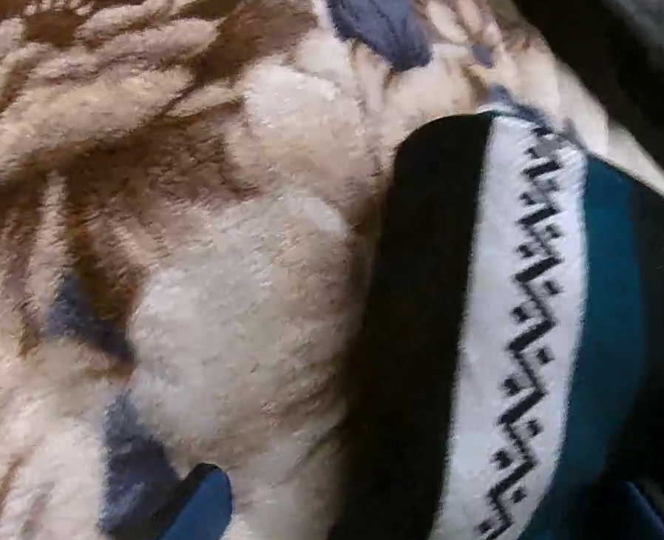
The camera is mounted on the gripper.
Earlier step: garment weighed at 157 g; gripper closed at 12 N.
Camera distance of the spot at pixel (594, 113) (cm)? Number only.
19.6
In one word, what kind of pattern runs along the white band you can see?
Zigzag
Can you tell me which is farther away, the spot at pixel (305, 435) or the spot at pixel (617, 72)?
spot at pixel (617, 72)
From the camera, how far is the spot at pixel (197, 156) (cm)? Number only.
10.3
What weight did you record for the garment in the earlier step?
157 g
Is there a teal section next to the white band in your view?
Yes, there is a teal section right beside the white band.
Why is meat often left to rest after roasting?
Resting helps the meat hold on to its juices when it is cut.
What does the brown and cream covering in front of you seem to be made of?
It seems to be made of soft, plush fleece fabric.
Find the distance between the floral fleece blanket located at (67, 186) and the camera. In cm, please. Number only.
9.0
